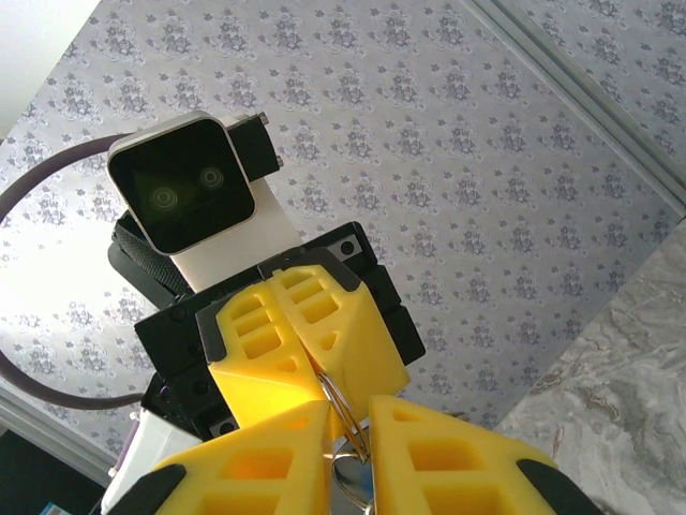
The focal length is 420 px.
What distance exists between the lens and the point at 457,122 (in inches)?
27.41

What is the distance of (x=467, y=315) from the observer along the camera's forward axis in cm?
75.2

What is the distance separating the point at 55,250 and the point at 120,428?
13.23 inches

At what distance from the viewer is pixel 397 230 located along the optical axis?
0.72 meters

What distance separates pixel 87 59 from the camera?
648 millimetres

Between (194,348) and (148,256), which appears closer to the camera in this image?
(194,348)

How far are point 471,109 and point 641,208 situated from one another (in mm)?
357

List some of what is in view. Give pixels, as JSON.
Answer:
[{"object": "keyring", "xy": [341, 412]}]

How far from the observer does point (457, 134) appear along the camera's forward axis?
70.0 cm

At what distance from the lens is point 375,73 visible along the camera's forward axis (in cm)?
67.7

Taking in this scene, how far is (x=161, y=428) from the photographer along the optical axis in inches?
11.63

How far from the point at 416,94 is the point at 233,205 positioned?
0.60m

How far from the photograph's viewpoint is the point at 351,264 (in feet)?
0.63

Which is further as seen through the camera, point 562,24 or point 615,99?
point 615,99

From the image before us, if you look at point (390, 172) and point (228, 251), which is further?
point (390, 172)

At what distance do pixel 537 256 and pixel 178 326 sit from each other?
710 millimetres

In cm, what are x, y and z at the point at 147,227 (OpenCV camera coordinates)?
(-7.4, -1.1, 15.7)

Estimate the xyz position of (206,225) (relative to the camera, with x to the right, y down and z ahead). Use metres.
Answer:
(-0.054, -0.013, 0.165)
